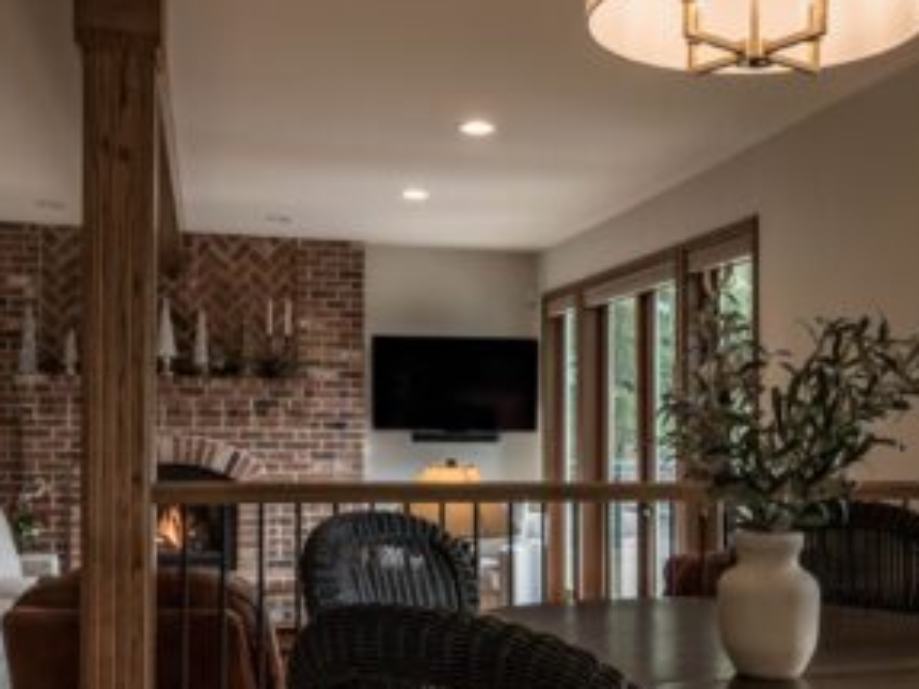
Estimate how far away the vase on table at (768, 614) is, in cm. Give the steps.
Edges: (769, 532), (769, 681)
True size: about 21.0 cm
Size in the image = 681 - 532 = 149 px
Focal length: about 1150 px
Depth = focal length * true size / size in the image = 1150 * 21.0 / 149 = 162.1 cm
